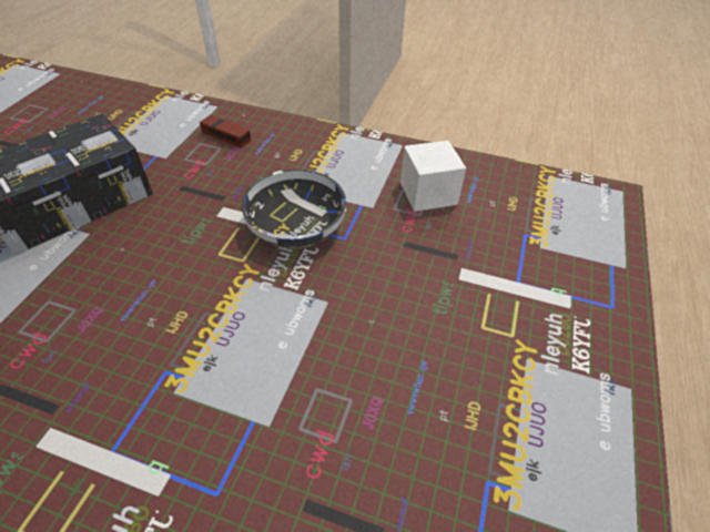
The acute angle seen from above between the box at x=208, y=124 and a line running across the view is 31 deg.
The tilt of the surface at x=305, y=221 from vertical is 90 deg.
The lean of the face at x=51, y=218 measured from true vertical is 0 deg.
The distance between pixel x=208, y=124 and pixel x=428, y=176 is 26.9 cm.
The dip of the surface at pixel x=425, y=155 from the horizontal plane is 0 deg.
